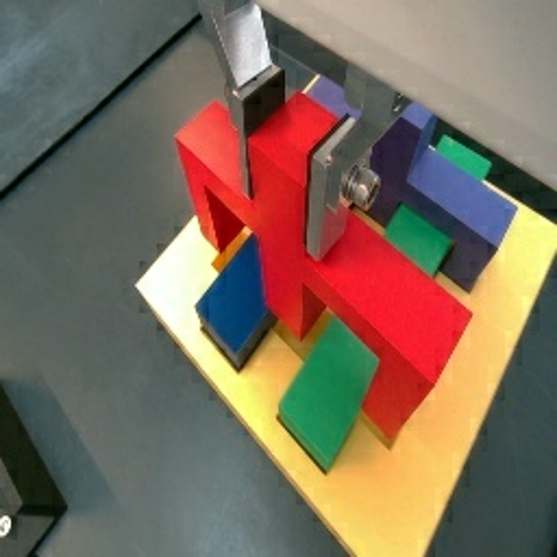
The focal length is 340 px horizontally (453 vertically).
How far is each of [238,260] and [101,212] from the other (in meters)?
0.209

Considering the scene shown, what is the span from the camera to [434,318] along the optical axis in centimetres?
14.0

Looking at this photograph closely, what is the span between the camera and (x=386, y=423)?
0.595 ft

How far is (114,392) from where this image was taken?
0.285 m

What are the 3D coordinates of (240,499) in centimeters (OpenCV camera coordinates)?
(-2.3, 12.2, 24.9)

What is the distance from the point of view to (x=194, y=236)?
27.2cm

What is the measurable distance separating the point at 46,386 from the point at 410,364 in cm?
29.9

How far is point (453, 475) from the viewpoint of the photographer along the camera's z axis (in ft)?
0.640

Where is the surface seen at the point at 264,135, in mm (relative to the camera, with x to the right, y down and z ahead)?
(-3, -45, 143)

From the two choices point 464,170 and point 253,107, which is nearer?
point 253,107

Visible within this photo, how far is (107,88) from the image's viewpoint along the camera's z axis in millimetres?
416

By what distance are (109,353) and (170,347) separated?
5.5 centimetres

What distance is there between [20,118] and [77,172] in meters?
0.077

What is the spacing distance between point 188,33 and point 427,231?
0.395 m

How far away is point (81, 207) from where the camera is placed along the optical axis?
1.188 ft

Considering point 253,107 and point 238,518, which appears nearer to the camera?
point 253,107

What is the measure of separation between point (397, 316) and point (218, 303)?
11.5 centimetres

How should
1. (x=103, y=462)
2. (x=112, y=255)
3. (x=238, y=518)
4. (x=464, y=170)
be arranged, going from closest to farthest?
(x=464, y=170) → (x=238, y=518) → (x=103, y=462) → (x=112, y=255)

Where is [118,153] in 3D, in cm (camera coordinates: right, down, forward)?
(-17.7, -10.8, 38.8)

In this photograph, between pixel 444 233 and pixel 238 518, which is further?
pixel 238 518

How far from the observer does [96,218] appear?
1.163 feet

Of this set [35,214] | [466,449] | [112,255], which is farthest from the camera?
[35,214]

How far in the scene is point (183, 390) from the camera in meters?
0.282
